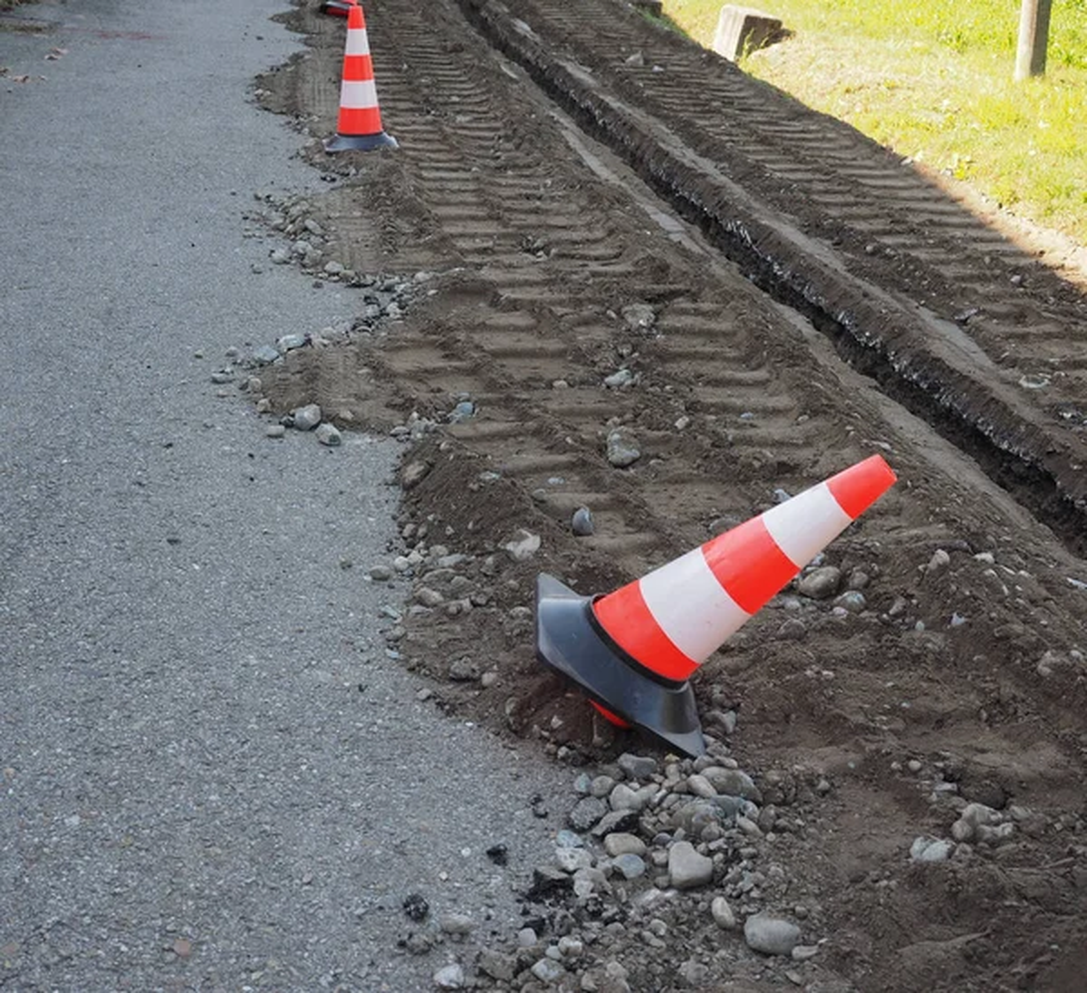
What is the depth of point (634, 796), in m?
3.033
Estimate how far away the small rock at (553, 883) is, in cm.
279.1
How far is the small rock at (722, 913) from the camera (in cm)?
270.5
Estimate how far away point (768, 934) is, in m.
2.648
